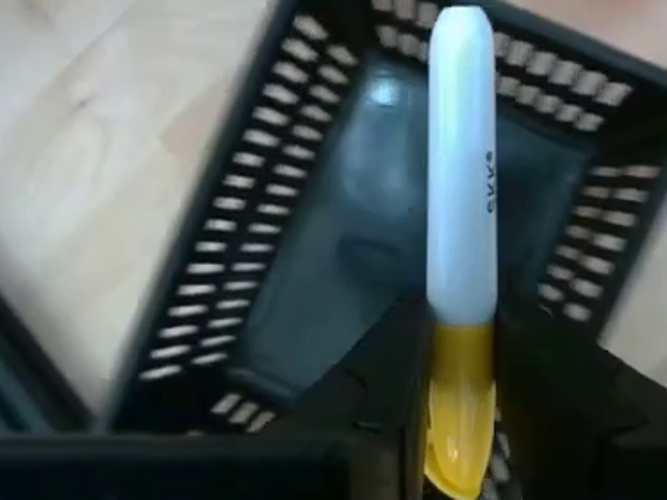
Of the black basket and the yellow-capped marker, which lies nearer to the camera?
The yellow-capped marker.
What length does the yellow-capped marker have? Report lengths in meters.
~0.086 metres.
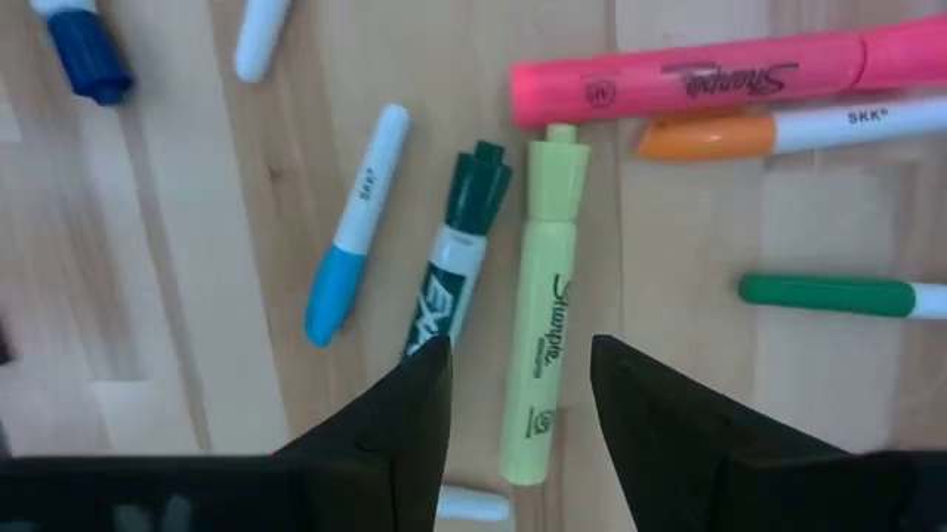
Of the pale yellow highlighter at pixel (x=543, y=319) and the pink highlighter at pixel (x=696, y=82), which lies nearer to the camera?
The pink highlighter.
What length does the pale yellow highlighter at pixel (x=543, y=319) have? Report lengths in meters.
~0.122 metres.
